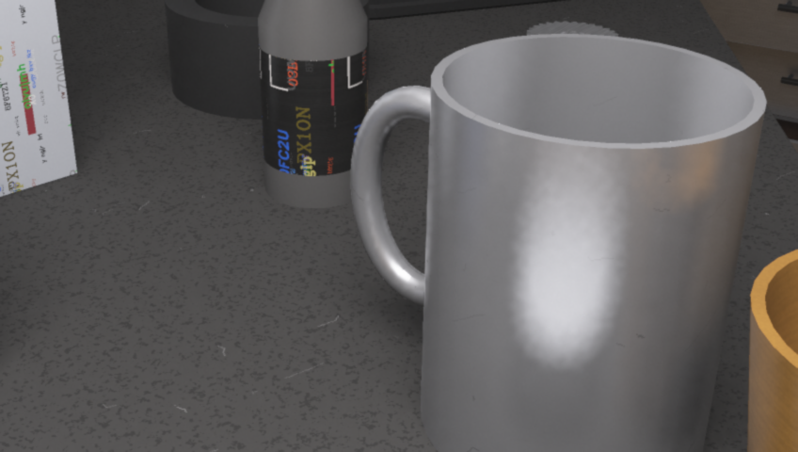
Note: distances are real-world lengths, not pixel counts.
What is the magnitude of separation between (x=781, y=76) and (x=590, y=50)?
5.477ft

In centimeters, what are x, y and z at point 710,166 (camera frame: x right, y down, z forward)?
(7.3, -1.4, 25.6)

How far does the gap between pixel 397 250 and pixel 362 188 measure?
0.080ft

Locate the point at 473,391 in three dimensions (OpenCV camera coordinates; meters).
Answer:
(0.020, 0.045, 0.293)

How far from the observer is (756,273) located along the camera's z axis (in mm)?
414

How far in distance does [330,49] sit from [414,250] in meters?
0.09

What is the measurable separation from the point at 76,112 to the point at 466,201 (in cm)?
33.3

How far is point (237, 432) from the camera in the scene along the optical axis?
0.32 meters

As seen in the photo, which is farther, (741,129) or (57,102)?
(57,102)

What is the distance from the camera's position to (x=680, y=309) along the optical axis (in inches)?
10.73

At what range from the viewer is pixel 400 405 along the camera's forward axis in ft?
1.10

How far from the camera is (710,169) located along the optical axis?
25.6cm

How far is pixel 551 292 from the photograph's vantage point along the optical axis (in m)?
0.27

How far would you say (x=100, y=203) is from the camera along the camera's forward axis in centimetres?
45.7

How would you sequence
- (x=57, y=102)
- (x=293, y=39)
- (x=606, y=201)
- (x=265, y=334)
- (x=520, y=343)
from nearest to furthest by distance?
(x=606, y=201) → (x=520, y=343) → (x=265, y=334) → (x=293, y=39) → (x=57, y=102)

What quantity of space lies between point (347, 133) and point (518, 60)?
5.44 inches

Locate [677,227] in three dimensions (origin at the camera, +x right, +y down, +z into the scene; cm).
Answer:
(6.6, 0.0, 26.0)

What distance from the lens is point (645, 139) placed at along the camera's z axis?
32.8 centimetres

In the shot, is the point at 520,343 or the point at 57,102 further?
the point at 57,102

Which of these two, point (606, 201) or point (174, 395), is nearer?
point (606, 201)

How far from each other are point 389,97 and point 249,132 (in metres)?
0.22

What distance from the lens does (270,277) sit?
405 mm

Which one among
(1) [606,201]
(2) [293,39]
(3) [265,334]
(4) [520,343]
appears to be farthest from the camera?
(2) [293,39]
